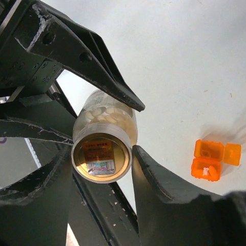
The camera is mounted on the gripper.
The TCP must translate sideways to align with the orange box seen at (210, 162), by 159mm right.
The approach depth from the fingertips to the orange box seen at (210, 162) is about 81mm.
